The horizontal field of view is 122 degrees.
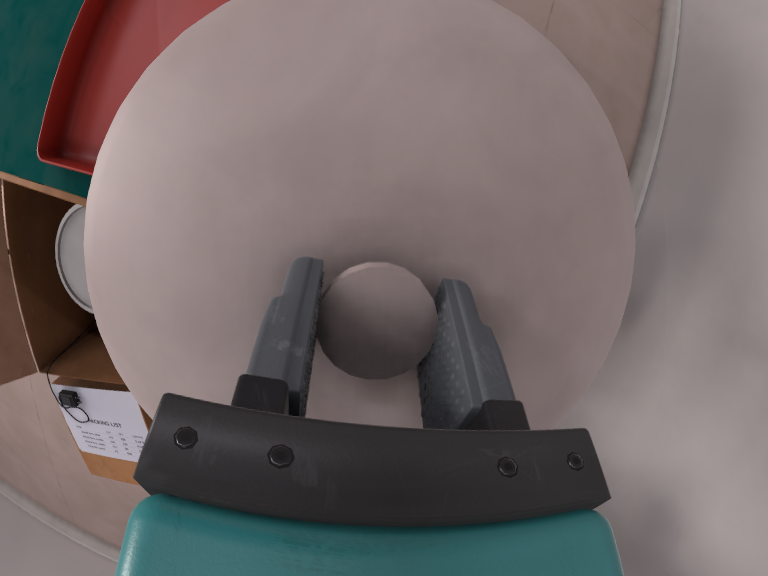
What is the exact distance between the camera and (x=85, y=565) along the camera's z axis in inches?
44.02

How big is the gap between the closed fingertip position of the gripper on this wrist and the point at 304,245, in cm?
3.6

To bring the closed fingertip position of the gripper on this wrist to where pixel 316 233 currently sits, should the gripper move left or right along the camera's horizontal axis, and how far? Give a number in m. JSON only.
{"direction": "left", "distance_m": 0.022}

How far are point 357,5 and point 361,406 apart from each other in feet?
0.567

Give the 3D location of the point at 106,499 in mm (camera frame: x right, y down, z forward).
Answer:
(-1405, 1071, 1218)

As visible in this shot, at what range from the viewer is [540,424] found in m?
0.183

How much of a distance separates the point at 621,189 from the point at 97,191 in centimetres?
25.2

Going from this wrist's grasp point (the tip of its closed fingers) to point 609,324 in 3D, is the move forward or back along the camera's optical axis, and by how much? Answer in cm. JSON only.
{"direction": "forward", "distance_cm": 3.8}

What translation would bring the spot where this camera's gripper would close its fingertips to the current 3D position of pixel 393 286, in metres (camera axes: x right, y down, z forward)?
(0.007, -0.008, -0.019)

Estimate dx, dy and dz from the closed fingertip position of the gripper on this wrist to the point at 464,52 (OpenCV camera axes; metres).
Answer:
(0.036, -0.103, -0.009)

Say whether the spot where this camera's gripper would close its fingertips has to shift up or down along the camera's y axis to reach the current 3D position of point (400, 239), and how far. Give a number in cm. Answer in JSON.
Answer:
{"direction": "up", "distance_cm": 2.6}

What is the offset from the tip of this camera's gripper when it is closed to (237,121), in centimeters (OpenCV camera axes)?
(-5.2, -7.1, -1.1)

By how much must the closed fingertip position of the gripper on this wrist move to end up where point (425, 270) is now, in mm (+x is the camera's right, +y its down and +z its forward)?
(20, -15, 10)

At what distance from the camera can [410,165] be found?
0.129m

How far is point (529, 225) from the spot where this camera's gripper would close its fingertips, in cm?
7.4

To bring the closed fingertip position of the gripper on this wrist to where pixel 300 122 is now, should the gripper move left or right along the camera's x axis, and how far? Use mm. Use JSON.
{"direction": "left", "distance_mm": 27}

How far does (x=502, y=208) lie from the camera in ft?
0.452

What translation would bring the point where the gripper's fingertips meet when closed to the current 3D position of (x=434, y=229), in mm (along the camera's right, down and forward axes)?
(23, -30, 6)

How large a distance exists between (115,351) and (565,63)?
0.263 meters

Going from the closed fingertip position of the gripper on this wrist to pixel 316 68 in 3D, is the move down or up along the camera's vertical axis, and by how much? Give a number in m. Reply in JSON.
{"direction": "up", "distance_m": 0.091}
